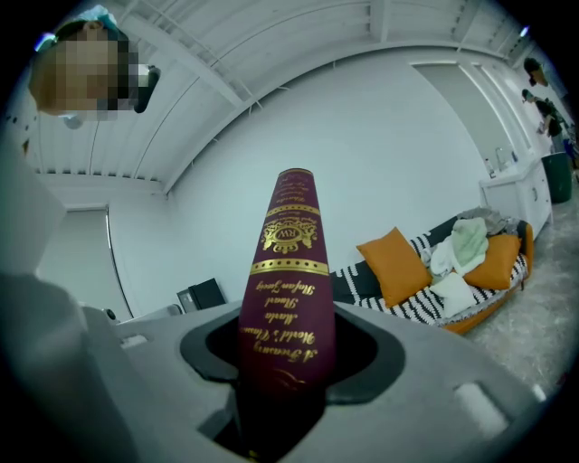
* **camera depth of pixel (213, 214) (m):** 1.5
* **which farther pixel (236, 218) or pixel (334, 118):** pixel (236, 218)
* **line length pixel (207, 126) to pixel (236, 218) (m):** 1.2
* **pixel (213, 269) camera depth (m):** 1.6
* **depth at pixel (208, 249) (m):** 1.6
